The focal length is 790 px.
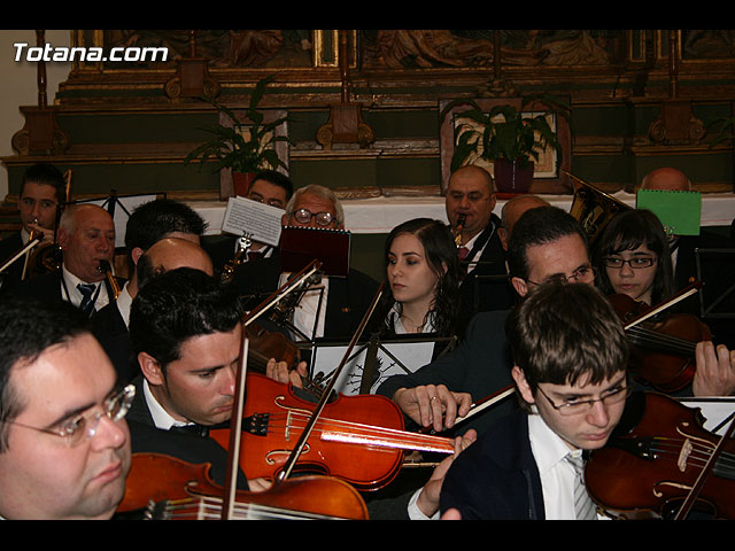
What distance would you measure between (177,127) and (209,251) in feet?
4.84

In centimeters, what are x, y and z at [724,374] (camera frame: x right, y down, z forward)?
(116, 32, 259)

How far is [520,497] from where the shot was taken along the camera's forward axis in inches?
69.5

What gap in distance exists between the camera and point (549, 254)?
2820 mm

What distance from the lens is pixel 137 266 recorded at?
3209mm

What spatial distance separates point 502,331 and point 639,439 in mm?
863

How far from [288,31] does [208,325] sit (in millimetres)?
4455

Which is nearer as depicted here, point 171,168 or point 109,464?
point 109,464

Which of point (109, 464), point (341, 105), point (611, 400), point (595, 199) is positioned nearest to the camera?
point (109, 464)

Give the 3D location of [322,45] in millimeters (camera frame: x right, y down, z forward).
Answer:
(-351, -1780, 6141)

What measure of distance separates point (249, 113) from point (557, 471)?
13.5 feet

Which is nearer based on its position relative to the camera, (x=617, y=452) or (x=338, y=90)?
(x=617, y=452)

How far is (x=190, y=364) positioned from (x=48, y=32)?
195 inches

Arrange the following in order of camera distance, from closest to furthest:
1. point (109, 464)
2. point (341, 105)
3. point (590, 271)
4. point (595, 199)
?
point (109, 464) < point (590, 271) < point (595, 199) < point (341, 105)

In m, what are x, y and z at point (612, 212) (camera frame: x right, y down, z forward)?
(1.15, -0.29, 3.74)

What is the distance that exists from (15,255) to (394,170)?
293 cm

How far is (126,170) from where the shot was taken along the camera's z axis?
18.7ft

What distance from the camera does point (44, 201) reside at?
4887 mm

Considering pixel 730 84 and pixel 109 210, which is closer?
pixel 109 210

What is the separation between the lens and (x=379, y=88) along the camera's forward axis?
20.4 ft

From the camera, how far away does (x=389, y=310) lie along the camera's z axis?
3740mm

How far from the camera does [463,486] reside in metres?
1.79

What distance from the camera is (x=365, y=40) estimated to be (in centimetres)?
632
